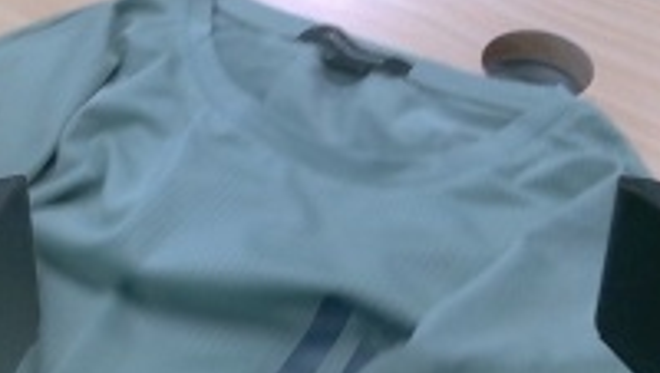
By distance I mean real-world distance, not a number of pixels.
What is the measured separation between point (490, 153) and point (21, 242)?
243mm

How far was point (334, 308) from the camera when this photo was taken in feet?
0.833

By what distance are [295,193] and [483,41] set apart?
0.129 metres

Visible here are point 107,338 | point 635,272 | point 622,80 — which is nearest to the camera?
point 635,272

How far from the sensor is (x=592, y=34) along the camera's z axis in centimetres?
35.5

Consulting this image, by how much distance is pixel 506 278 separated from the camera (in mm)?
265

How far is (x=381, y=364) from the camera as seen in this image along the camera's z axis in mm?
243

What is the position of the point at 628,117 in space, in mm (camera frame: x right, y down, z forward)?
(126, -30, 320)

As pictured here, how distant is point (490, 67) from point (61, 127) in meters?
0.198

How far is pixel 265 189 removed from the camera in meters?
0.291

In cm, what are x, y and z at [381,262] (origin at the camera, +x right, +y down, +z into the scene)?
(1.8, 2.8, 26.9)

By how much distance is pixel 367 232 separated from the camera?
0.278 m

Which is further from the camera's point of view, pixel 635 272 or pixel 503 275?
pixel 503 275

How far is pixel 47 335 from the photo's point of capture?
0.247 meters

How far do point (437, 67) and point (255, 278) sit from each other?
0.141m

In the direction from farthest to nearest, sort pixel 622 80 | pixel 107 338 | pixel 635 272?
pixel 622 80, pixel 107 338, pixel 635 272

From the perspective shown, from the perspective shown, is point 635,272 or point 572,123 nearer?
point 635,272

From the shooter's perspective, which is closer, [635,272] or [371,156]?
[635,272]

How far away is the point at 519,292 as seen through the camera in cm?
26.2

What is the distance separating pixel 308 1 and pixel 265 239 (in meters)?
0.154

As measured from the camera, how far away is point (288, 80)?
0.331 metres

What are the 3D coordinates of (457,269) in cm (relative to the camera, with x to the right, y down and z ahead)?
(4.5, 3.0, 26.8)

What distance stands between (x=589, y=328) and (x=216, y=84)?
187mm
